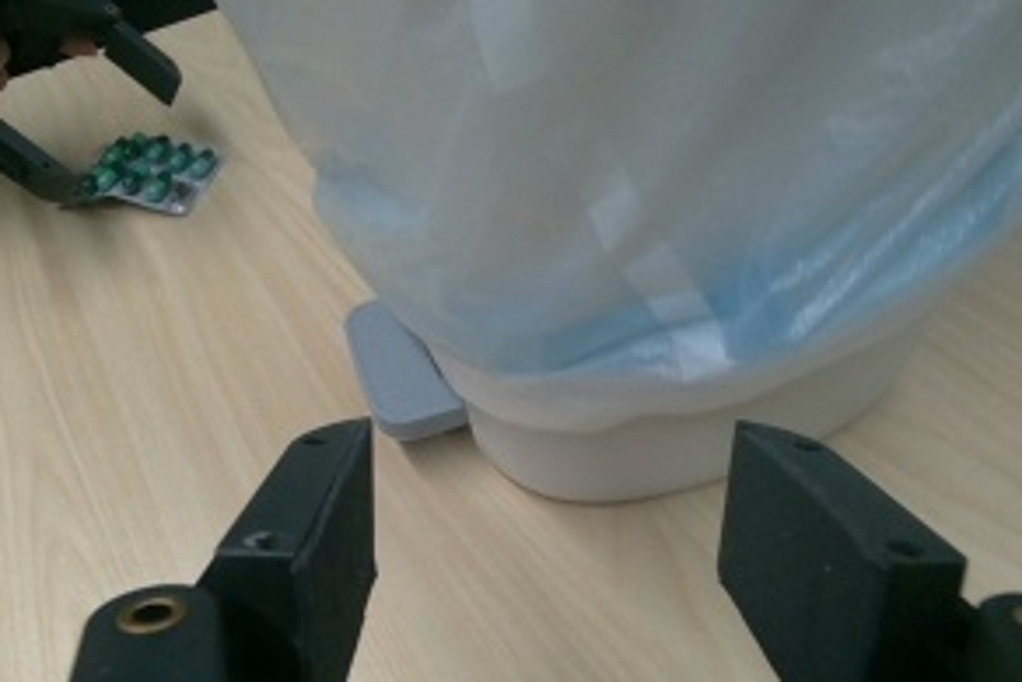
[request] I'm curious how wide the pack located at (148,173) is. (Unit: centimeters)
[reply] 6.3 cm
